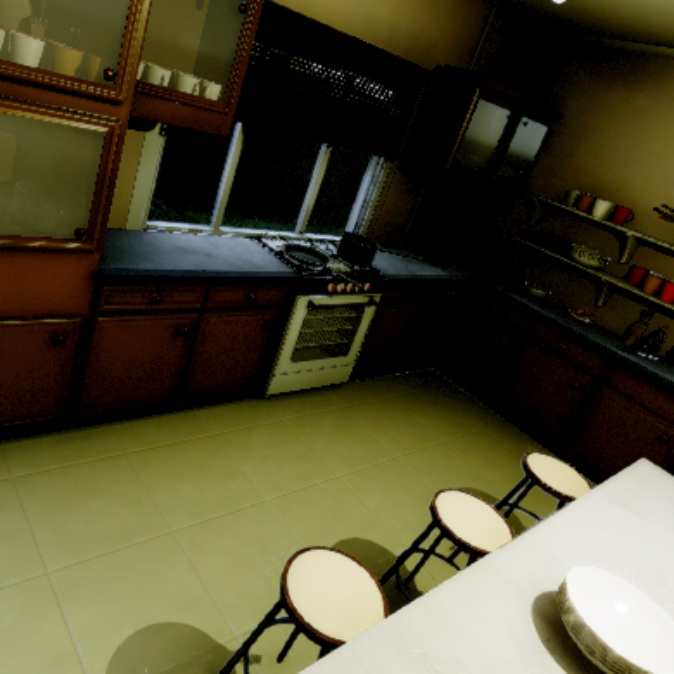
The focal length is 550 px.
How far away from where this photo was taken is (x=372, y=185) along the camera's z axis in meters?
4.17

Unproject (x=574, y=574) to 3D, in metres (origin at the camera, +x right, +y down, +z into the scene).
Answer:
(0.59, 0.60, 1.55)

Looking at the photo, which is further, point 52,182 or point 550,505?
point 550,505

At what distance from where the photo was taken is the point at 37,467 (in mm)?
2358

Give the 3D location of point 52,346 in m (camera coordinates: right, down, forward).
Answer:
(-1.24, 0.04, 2.30)

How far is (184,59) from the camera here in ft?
8.30

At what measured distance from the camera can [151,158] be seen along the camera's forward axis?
2841 mm

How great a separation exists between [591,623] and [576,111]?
13.1ft

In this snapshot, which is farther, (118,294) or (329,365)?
(329,365)

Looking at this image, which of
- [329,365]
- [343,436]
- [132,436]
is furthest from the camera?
[329,365]

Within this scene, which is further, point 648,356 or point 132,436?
point 648,356

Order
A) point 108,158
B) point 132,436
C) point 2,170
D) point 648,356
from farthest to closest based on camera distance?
point 648,356, point 132,436, point 2,170, point 108,158

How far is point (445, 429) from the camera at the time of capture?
3.95 metres

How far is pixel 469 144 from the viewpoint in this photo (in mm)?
4119

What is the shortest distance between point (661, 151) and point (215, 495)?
3.79 meters

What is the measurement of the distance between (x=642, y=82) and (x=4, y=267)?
4.34m

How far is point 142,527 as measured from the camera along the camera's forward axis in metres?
2.30

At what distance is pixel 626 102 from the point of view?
415cm

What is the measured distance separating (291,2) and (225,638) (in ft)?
10.1

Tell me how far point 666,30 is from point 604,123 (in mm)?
790

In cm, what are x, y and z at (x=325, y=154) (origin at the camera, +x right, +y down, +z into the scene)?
(-9, -127, 373)

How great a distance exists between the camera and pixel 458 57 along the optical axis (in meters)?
4.05

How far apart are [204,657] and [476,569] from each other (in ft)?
3.29
